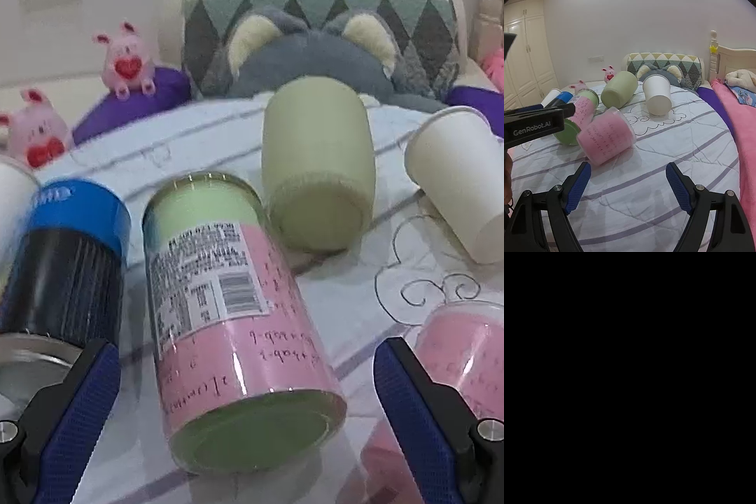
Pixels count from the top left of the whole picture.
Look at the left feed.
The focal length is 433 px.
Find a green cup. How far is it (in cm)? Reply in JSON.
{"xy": [316, 169], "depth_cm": 23.1}
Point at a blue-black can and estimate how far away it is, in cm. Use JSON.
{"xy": [65, 282], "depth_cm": 17.3}
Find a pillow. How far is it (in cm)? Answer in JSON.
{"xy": [316, 16], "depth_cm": 88.6}
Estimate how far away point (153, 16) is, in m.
1.141
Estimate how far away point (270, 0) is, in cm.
90.4
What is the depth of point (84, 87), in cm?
123.1
